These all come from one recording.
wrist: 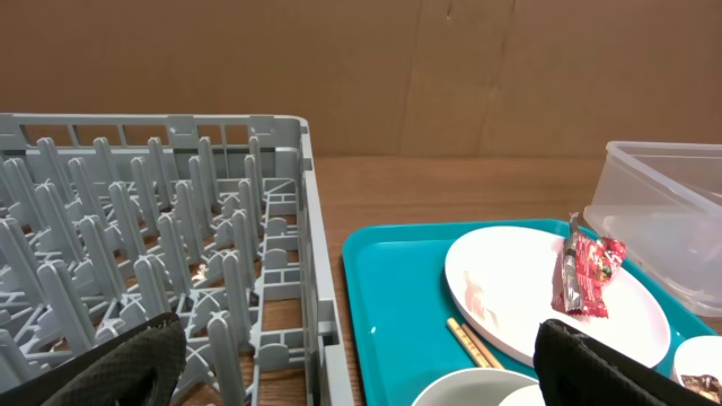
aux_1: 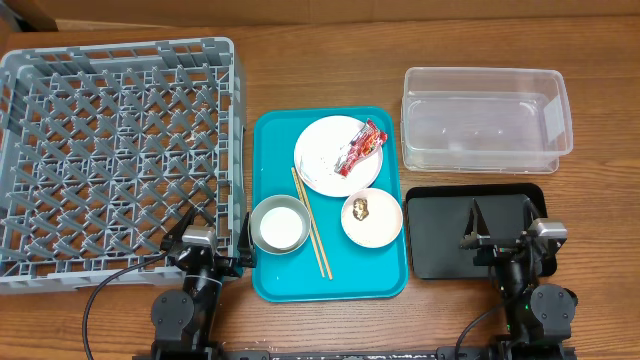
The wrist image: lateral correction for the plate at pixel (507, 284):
right
